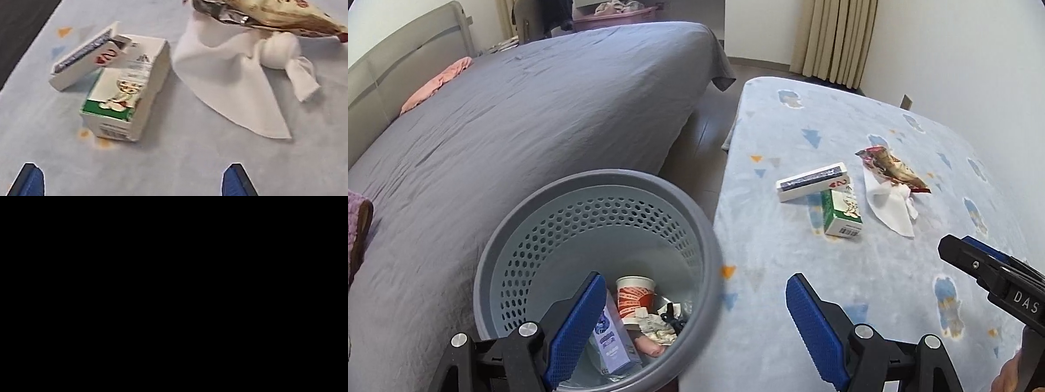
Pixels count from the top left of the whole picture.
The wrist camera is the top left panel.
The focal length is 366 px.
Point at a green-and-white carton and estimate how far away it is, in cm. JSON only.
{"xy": [128, 94], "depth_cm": 24.5}
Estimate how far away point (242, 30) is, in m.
0.248
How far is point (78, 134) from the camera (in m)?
0.271
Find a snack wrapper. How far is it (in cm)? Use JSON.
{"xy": [268, 7], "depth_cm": 23.4}
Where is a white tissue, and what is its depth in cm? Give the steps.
Location: (241, 69)
Edges: (220, 114), (266, 31)
Size in pixels = sqrt((266 - 220)^2 + (114 - 31)^2) = 95 px
Real size ≈ 6.7 cm
Distance = focal length * real size / size in pixels = 366 * 6.7 / 95 = 25.8 cm
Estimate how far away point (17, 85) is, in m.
0.329
